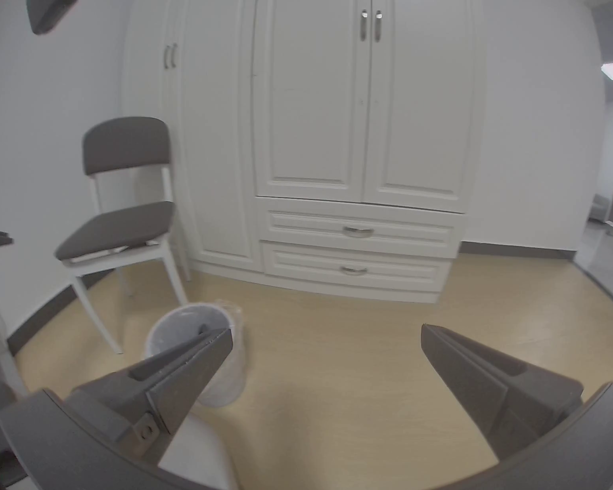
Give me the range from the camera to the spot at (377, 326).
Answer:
~75.5 cm
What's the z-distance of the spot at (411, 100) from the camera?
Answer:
~49.7 cm
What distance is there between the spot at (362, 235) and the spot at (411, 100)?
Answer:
~49.0 cm
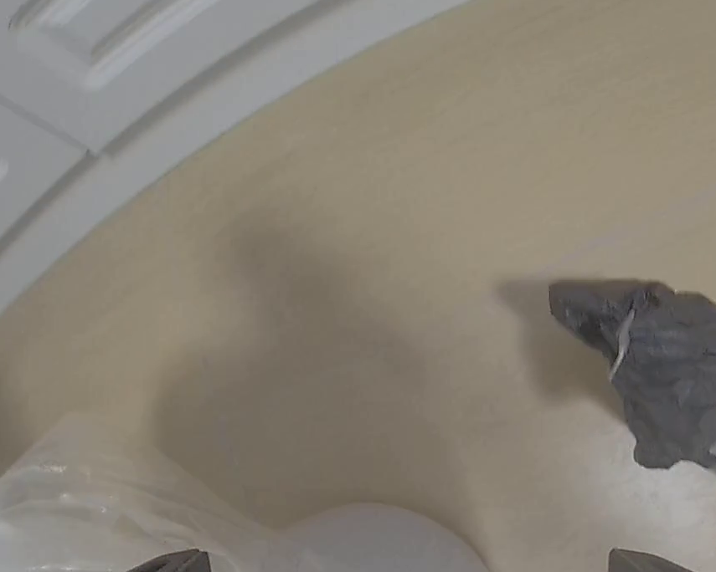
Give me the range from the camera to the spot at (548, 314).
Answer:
~27.6 cm
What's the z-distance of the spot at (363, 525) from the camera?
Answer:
~28.1 cm
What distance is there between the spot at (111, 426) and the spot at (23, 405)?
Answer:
~17.3 cm
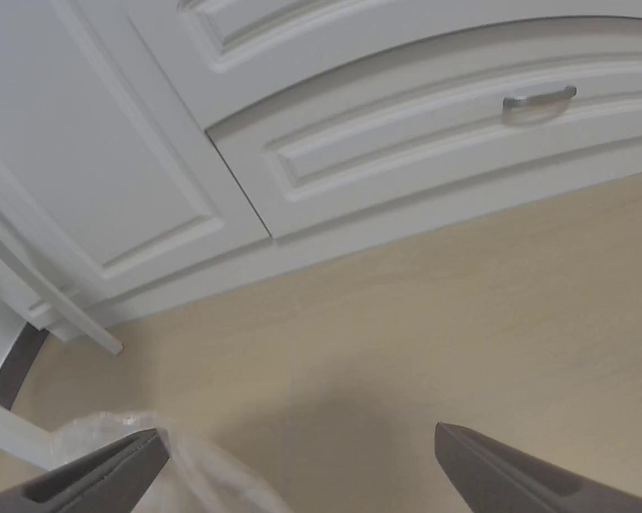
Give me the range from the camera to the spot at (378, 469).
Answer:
~22.7 cm
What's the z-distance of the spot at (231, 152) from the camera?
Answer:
~33.9 cm
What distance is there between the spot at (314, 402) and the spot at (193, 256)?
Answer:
~30.0 cm
